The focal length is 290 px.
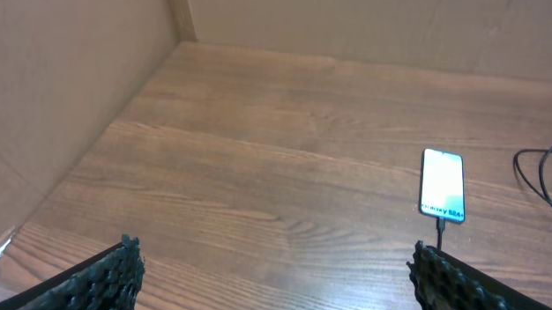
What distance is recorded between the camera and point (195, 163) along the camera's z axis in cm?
60.6

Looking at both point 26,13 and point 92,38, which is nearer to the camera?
point 26,13

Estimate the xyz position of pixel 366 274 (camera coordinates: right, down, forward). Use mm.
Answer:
(145, 191, 454)

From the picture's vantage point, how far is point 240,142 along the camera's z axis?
63.9cm

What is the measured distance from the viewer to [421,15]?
0.70m

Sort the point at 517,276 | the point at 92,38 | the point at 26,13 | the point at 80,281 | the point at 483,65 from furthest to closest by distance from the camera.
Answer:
the point at 483,65
the point at 92,38
the point at 26,13
the point at 517,276
the point at 80,281

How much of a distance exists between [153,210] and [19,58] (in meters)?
0.34

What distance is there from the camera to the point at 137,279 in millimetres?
95

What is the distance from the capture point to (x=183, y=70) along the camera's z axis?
2.691 ft

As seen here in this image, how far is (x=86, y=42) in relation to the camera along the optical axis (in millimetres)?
602

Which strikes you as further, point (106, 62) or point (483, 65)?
point (483, 65)

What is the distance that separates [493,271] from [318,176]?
0.32 meters

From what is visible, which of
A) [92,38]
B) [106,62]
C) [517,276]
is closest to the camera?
[517,276]

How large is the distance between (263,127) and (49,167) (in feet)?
1.45

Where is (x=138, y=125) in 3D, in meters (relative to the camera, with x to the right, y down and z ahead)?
(-0.326, -0.070, 0.684)

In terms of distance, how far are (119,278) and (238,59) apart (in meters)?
0.83

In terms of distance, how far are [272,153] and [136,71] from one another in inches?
17.71

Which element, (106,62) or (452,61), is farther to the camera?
(452,61)

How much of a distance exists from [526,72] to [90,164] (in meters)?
1.09

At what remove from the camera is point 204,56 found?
0.86 metres

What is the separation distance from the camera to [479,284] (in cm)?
6.7

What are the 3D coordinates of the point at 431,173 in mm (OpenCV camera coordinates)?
(310, 36, 565)

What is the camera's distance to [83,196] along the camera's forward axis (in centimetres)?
56.3
